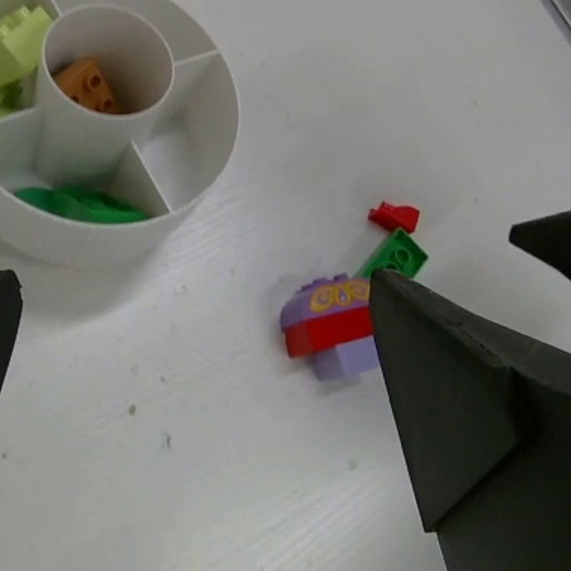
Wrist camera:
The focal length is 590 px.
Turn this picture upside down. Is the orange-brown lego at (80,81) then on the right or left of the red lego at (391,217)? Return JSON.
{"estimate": "right"}
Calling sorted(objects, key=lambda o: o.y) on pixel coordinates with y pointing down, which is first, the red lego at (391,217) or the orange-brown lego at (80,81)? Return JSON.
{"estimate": "the orange-brown lego"}
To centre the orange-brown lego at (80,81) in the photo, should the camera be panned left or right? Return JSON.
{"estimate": "left"}
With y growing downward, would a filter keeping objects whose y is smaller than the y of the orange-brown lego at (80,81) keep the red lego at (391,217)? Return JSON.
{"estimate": "no"}
